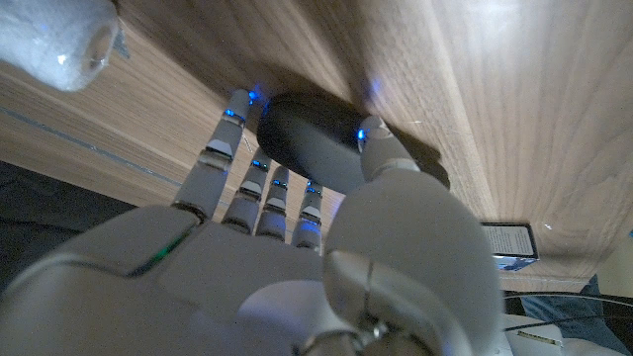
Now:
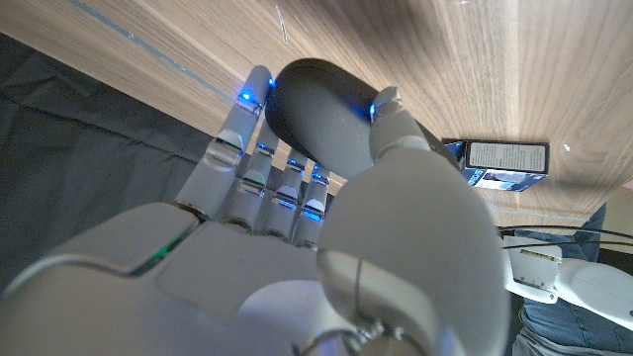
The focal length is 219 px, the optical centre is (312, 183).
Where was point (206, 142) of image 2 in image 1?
hidden
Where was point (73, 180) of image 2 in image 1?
out of view
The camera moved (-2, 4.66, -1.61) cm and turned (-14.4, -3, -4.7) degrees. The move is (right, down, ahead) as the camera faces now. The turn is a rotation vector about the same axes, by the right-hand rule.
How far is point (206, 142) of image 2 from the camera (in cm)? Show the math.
Match in image 1: hidden, so can't triangulate
Estimated depth ≈ 67.4 cm
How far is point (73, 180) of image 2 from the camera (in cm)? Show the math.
Match in image 1: out of view, so can't triangulate
Estimated depth ≈ 50.4 cm
